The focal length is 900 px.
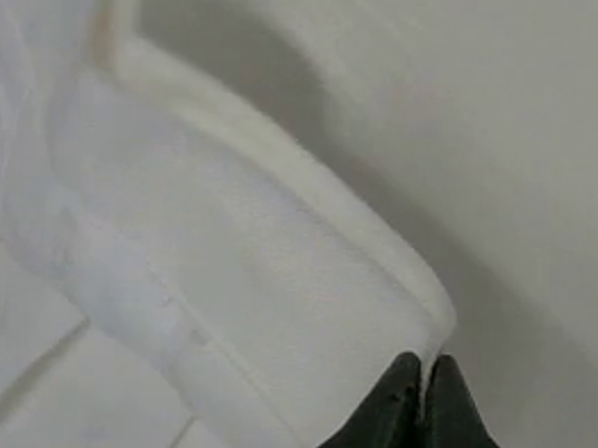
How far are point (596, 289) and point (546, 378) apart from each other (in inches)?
1.65

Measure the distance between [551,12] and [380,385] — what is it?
0.860 feet

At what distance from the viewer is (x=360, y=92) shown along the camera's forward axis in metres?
0.354

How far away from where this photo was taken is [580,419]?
353mm

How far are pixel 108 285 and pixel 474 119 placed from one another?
0.157 meters

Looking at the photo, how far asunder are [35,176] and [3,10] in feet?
0.204

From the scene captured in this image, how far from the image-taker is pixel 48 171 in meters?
0.357

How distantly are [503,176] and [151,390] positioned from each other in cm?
16.4

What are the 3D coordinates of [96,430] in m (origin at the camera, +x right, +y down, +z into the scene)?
(-0.078, 0.082, 0.368)

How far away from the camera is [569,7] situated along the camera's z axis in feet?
1.136

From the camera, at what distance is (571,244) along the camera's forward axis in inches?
13.78

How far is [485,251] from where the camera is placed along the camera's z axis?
35.3 centimetres

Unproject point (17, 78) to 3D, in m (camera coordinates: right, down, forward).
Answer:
(-0.102, -0.053, 0.355)

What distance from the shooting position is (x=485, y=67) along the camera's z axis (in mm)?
351

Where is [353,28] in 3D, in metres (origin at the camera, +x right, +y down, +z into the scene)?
(0.022, -0.076, 0.354)

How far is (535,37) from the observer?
0.348 meters

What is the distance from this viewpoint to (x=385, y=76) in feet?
1.159

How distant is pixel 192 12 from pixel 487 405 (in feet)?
0.638
